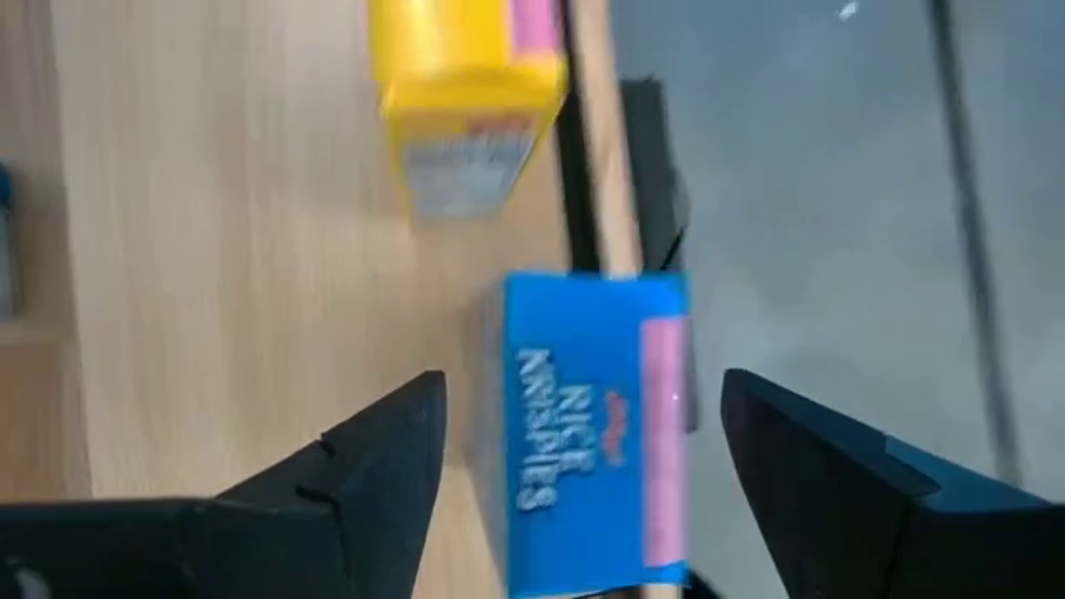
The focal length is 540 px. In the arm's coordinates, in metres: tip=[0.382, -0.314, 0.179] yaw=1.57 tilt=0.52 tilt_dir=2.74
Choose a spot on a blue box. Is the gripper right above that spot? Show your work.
Blue box: at (581, 441)
Where the gripper would land: (577, 390)
Gap right in the image ≈ 0.001 m
Gap up in the image ≈ -0.011 m
Image right, in the arm's axes = (cos(yaw), sin(yaw)) = (cos(1.57), sin(1.57)) = (0.001, 1.000)
Image up, in the arm's axes = (-sin(yaw), cos(yaw)) = (-1.000, 0.001)
Move = gap right × image right + gap up × image up = 0.001 × (0.001, 1.000) + (-0.011) × (-1.000, 0.001) = (0.011, 0.001) m
Goal = tip + move = (0.382, -0.314) + (0.011, 0.001) = (0.393, -0.313) m
Distance to move = √(0.011² + 0.001²) = 0.011 m
Lined up (within 0.02 m)? 0.011 < 0.02, so yes
